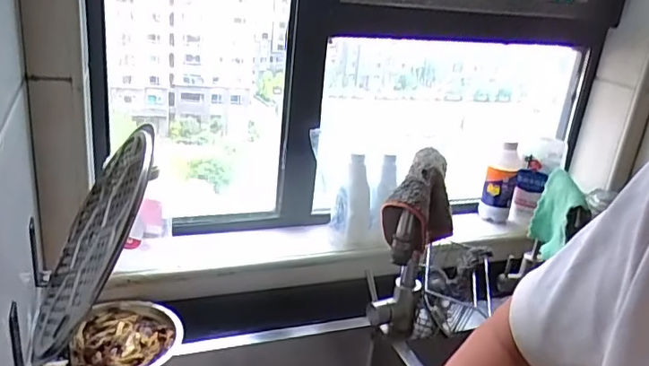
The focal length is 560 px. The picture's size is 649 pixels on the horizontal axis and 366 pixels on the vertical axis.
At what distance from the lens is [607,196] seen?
1093 millimetres

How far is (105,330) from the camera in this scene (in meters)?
0.826

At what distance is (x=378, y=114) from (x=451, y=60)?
0.556ft

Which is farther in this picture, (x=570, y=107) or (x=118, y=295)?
(x=570, y=107)

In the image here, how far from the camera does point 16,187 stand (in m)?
0.683

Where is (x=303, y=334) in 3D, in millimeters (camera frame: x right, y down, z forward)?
(-35, 252, 927)

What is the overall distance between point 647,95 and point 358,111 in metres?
0.559

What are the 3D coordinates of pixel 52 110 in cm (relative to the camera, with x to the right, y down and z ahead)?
(-36.0, -9.6, 73.6)

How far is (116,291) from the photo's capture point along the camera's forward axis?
34.06 inches

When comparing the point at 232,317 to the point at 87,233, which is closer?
the point at 87,233

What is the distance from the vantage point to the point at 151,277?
88.1cm

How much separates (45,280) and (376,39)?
63.1 centimetres

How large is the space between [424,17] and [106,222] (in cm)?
63.1

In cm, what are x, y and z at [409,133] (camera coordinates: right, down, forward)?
(17.9, -10.5, 117.3)

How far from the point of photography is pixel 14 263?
716 mm

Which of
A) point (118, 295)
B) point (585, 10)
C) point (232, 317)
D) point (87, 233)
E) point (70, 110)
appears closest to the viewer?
point (87, 233)

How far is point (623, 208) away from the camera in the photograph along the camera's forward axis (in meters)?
0.340

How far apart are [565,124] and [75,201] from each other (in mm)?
969

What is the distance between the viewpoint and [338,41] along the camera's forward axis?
3.091ft

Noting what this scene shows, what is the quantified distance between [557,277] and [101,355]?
2.088 ft

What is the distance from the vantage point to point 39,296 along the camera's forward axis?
0.713 metres

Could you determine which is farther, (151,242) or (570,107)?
(570,107)

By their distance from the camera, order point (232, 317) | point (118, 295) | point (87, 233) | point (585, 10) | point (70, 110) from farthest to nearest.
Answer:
1. point (585, 10)
2. point (232, 317)
3. point (118, 295)
4. point (70, 110)
5. point (87, 233)
